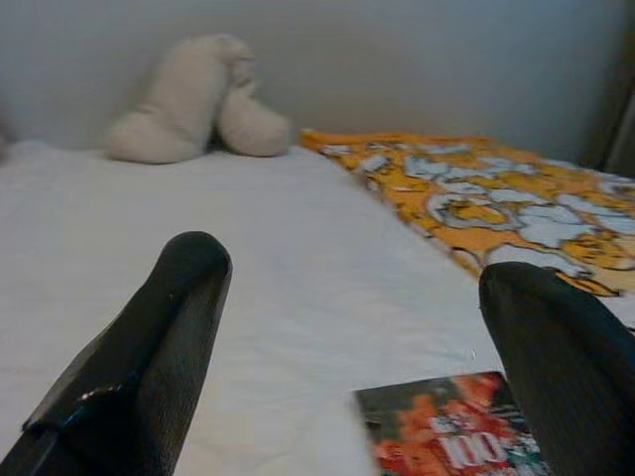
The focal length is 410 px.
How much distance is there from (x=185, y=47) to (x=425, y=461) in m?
1.027

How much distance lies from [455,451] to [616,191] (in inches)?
38.23

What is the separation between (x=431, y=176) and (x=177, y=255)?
972mm

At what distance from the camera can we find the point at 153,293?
0.244ft

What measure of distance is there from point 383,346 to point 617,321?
1.224ft

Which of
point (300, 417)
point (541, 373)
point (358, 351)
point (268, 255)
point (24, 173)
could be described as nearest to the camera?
point (541, 373)

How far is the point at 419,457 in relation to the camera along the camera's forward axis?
0.295m

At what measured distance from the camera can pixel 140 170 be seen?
0.902 metres

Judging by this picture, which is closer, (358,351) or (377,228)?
(358,351)

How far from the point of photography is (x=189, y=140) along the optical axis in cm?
100.5

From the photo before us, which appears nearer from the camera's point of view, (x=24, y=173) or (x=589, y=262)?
(x=589, y=262)

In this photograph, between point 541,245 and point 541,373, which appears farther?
point 541,245

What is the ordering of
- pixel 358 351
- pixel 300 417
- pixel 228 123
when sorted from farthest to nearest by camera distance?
1. pixel 228 123
2. pixel 358 351
3. pixel 300 417

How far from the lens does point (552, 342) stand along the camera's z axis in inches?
2.93

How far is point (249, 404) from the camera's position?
0.348m

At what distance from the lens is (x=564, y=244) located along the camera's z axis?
0.670 metres

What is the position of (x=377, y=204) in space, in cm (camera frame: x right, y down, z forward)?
(11.8, -6.8, 81.6)

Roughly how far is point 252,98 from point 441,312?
0.799 metres

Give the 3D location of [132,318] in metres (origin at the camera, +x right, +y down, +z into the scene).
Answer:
(-0.031, 0.013, 0.067)

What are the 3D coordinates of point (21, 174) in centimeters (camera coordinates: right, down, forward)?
(-61.5, -13.4, 83.5)

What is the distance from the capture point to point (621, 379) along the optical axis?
0.198 ft

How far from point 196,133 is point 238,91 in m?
0.154

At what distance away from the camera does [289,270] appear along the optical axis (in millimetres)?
562
